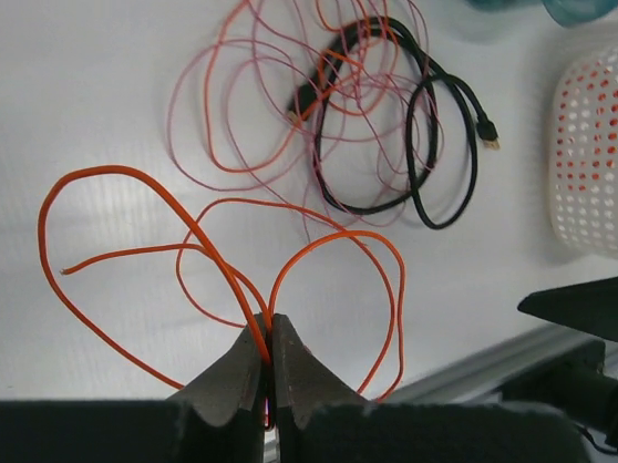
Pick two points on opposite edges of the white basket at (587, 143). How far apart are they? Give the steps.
Actual size ≈ 18.4 cm
Opposite edges: (586, 58), (586, 251)
Apparent size = 251 - 58 = 193 px
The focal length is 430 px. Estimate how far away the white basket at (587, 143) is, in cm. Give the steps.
Distance = focal length × actual size / apparent size = 430 × 18.4 / 193 = 41.0 cm
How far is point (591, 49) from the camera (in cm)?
43.5
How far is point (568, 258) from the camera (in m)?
0.483
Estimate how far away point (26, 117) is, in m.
0.227
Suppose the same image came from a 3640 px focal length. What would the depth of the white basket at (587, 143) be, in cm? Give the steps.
Distance = focal length × actual size / apparent size = 3640 × 18.4 / 193 = 347.0 cm
